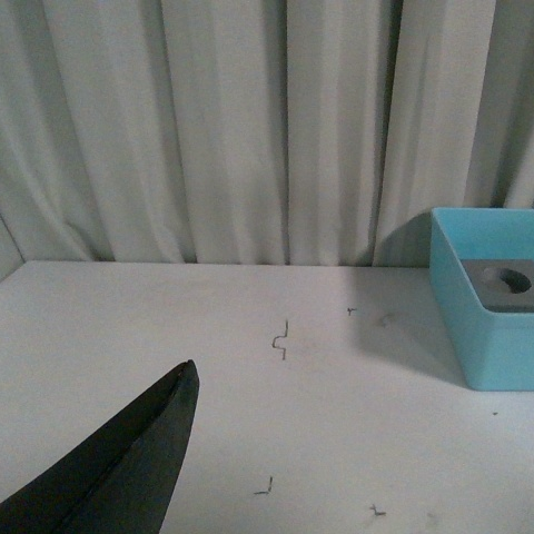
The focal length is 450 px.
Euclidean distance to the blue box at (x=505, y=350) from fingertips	35.2 cm
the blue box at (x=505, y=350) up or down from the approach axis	down
